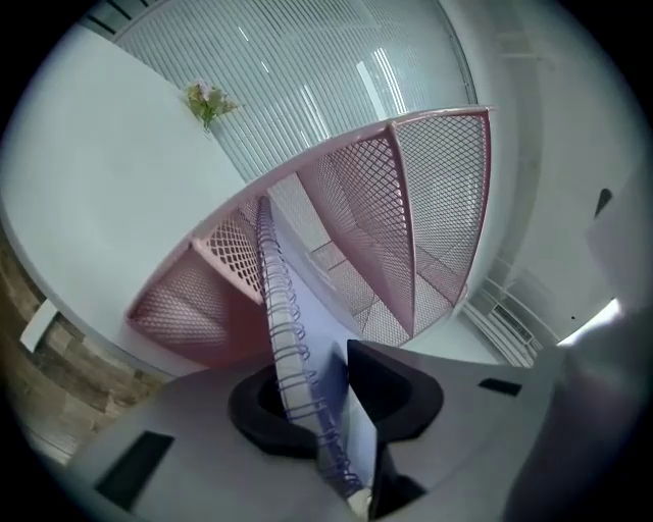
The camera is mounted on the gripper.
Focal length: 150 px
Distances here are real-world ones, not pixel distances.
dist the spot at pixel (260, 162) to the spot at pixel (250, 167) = 43 mm
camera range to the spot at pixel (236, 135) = 399 mm
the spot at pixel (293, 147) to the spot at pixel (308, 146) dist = 58 mm
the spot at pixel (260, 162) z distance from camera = 486 mm
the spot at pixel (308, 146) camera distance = 500 mm
